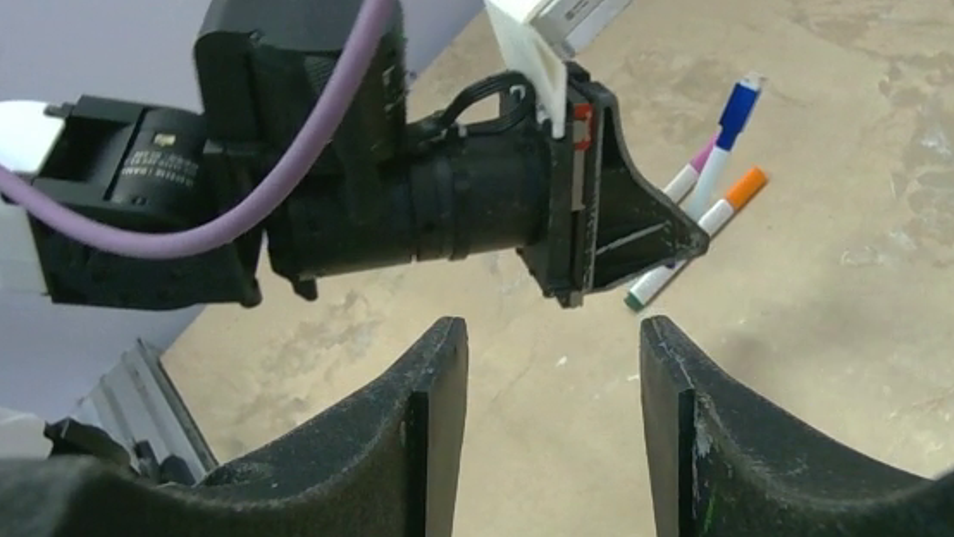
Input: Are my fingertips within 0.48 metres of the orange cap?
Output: yes
